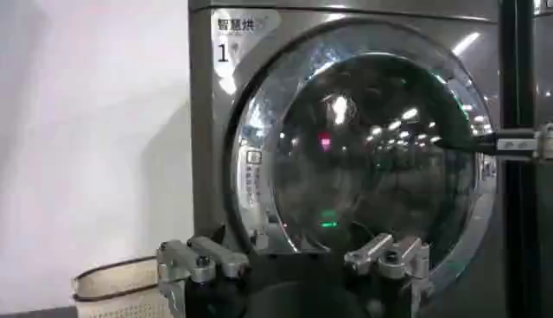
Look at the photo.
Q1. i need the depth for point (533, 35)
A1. 0.640 meters

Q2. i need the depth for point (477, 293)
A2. 0.598 meters

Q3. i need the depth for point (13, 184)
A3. 1.083 meters

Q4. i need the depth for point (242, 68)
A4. 0.509 meters

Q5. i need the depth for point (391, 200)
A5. 0.600 meters

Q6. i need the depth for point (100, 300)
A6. 0.676 meters

